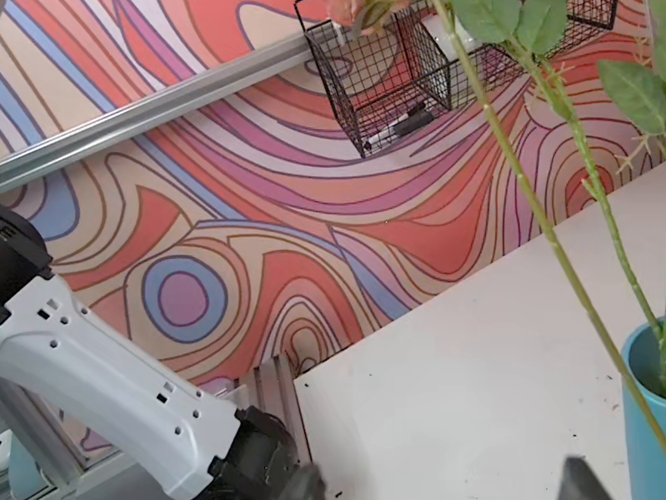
1. please estimate depth for pixel 411,441
62.8 centimetres
2. What distance separates pixel 287,35 from the camera?
70.6 centimetres
3. Guess how far pixel 438,400 is from the lens.
65.5 centimetres
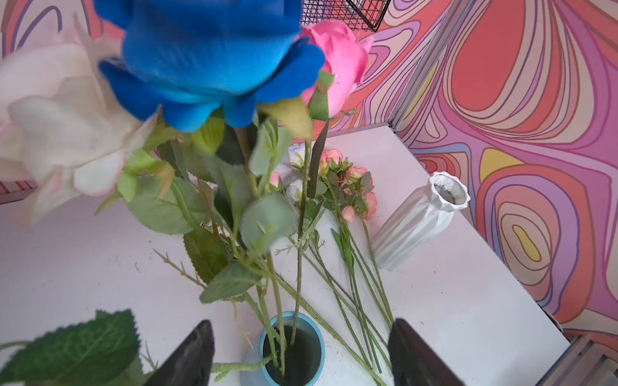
4. please estimate depth for pixel 499,99
65.6 centimetres
5. What distance separates pixel 503,107 from the camera?
65.2 centimetres
6. Guess how far pixel 227,346 is from the lens.
43.4 centimetres
